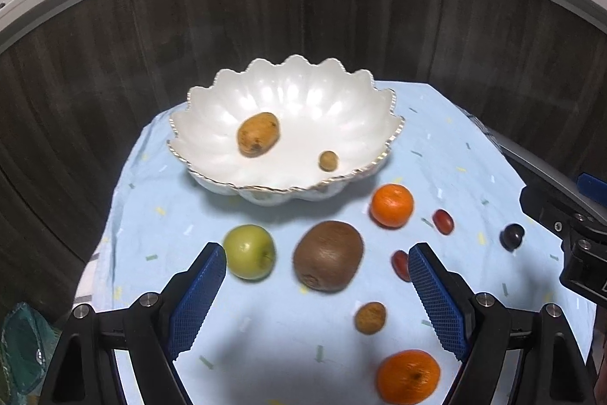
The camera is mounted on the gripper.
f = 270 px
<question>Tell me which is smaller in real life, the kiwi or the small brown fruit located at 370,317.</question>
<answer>small brown fruit</answer>
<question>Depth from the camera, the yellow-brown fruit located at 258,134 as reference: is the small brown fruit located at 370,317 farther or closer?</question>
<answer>closer</answer>
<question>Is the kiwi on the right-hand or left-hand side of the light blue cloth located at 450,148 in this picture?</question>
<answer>left</answer>
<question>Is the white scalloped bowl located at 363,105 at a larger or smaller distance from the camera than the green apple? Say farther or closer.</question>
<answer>farther</answer>
